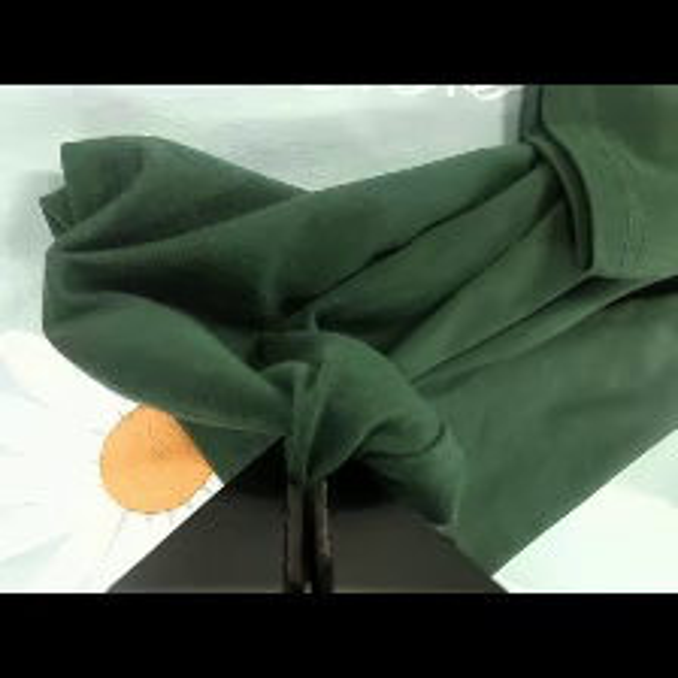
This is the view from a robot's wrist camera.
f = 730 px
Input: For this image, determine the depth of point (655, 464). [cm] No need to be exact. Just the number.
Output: 37
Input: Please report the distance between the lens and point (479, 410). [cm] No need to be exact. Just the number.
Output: 27
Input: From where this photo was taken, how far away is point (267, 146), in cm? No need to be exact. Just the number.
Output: 21
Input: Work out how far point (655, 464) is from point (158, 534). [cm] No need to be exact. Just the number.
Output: 26
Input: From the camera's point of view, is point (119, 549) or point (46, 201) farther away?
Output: point (119, 549)
